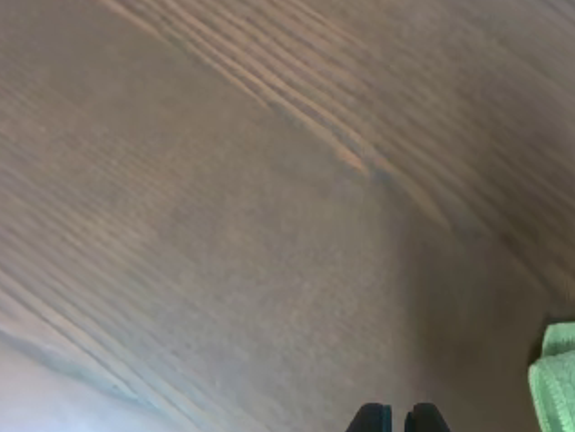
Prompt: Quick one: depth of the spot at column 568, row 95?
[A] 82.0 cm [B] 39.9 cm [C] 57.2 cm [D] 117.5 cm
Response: B

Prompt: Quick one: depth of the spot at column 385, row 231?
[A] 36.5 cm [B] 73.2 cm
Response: A

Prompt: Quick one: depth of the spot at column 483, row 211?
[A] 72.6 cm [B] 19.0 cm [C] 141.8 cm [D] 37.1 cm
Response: D

